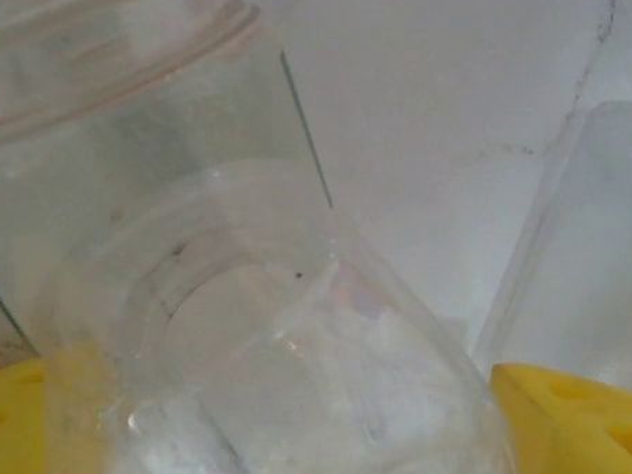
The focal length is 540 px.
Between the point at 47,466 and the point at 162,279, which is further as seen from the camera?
the point at 162,279

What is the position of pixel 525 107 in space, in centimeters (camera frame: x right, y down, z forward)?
(4.8, -3.0, 12.5)

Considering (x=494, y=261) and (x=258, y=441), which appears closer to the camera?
(x=258, y=441)

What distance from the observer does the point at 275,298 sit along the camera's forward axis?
10.2 centimetres

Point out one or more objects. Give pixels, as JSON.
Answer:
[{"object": "clear bottle", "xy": [252, 344]}]

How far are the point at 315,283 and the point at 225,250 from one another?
2.0 cm

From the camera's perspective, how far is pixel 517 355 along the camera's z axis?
0.536 feet

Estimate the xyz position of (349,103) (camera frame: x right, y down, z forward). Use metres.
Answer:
(0.006, -0.026, 0.103)

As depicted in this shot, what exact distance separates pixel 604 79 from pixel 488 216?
45 millimetres

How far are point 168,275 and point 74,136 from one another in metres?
0.028

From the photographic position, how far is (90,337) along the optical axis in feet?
0.302

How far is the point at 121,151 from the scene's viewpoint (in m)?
0.085

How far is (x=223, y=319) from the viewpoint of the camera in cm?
9.9

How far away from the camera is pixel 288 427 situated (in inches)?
4.14

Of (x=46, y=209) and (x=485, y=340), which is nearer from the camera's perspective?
(x=46, y=209)

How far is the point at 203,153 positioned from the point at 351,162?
31 mm

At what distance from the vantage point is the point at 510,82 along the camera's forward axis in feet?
0.392

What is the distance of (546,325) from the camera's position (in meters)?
0.164
